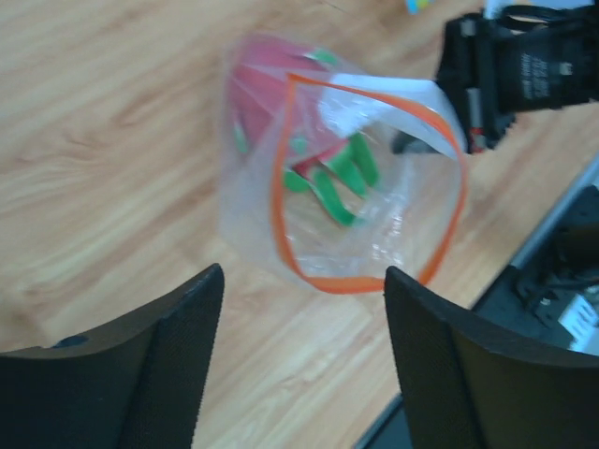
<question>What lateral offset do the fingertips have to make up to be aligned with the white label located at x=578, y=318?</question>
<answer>32.5 centimetres right</answer>
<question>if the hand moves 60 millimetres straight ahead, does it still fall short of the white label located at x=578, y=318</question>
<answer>yes</answer>
